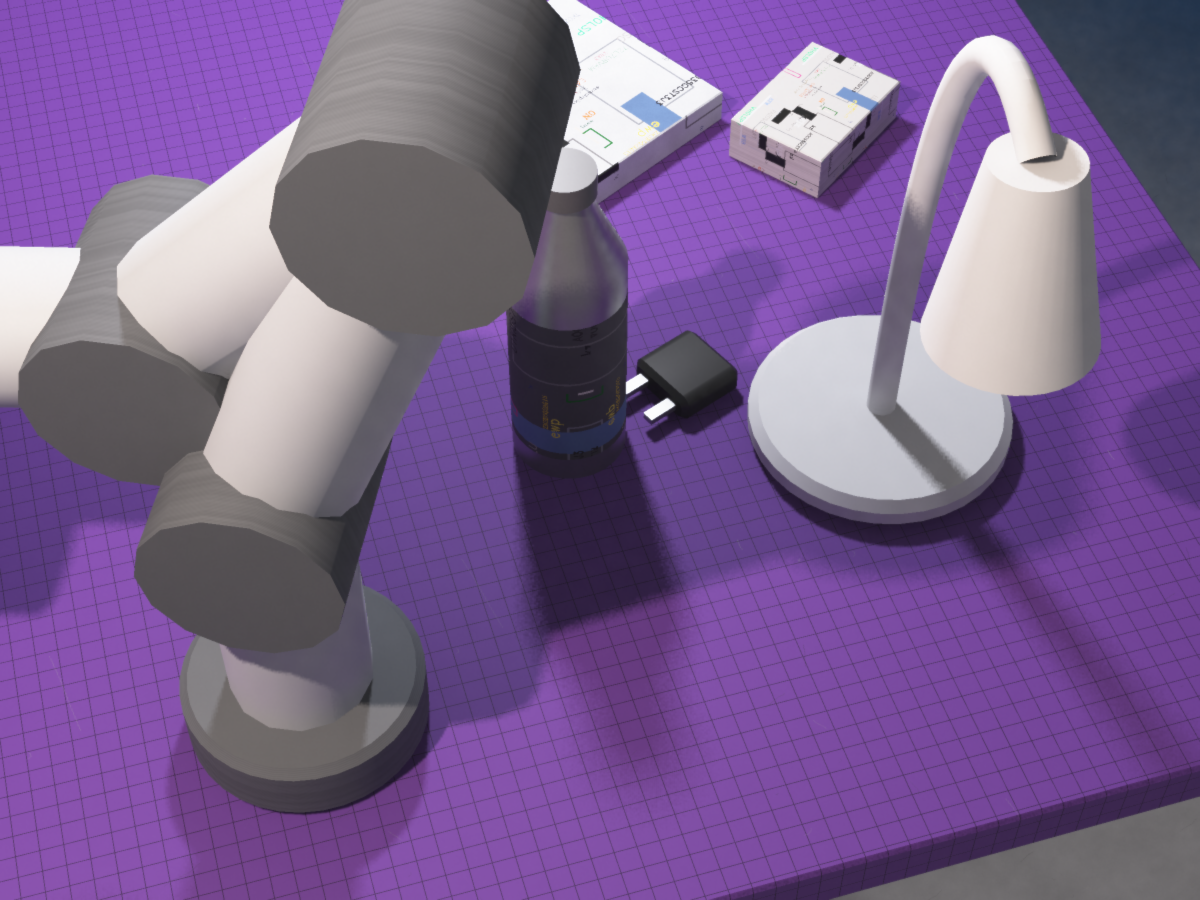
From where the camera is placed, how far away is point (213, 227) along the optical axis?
72.7 centimetres

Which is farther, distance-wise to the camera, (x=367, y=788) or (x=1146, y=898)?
(x=1146, y=898)

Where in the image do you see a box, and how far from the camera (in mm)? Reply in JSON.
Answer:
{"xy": [814, 119], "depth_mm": 1186}

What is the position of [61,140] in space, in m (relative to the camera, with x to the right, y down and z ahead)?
(-0.318, -0.183, 1.218)

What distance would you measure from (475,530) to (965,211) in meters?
0.326

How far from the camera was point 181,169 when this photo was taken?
1.202 metres

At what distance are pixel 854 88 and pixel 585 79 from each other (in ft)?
0.519

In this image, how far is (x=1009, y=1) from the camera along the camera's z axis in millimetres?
1303

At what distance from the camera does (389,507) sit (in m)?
1.041

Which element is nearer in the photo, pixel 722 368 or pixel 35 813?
pixel 35 813

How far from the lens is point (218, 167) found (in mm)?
1203

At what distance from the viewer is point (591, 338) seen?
976 mm

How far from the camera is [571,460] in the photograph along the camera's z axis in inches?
41.01

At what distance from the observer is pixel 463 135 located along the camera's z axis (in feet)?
2.057

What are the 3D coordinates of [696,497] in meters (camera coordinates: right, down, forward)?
(0.049, 0.024, 1.045)

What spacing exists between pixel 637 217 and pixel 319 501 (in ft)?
1.431

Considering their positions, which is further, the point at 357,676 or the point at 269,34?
the point at 269,34

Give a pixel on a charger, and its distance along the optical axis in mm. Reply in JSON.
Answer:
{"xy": [683, 377], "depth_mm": 1075}

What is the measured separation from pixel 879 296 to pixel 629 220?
0.150 meters
